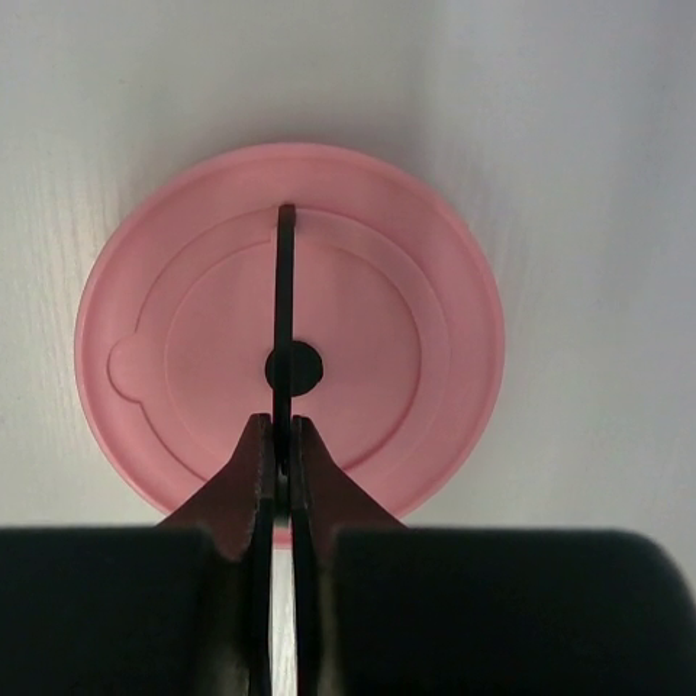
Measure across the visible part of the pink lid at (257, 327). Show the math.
Actual span: about 11.8 cm
Endpoints: (77, 325), (502, 331)
Span in the image = sqrt((502 - 77)^2 + (331 - 325)^2) = 425 px
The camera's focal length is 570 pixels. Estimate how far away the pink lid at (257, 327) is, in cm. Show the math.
Depth = focal length * actual span / span in the image = 570 * 11.8 / 425 = 15.8 cm
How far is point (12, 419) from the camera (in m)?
0.20
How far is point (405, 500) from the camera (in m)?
0.18
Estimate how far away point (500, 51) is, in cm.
15.4
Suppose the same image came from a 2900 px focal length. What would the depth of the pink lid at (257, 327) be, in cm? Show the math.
Depth = focal length * actual span / span in the image = 2900 * 11.8 / 425 = 80.5 cm
